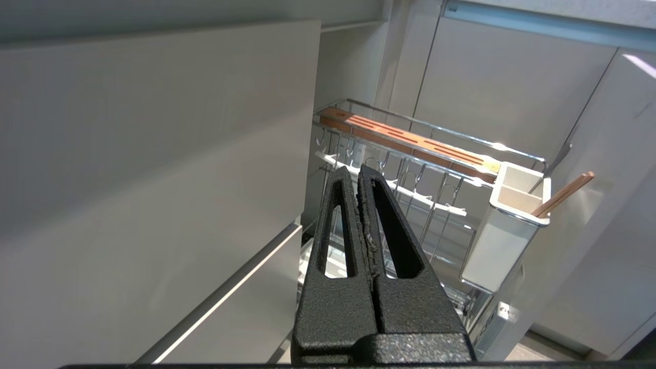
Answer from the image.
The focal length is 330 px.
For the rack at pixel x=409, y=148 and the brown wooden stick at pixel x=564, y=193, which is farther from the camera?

I think the rack.

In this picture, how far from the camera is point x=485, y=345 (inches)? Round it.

I'd estimate 23 in.

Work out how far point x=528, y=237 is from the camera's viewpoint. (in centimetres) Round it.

Its depth is about 46 cm.

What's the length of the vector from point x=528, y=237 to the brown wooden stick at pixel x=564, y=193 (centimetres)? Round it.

It's about 8 cm.

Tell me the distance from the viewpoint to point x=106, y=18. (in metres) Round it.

Depth: 0.20 m.

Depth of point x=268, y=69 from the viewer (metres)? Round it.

That's 0.37 m.

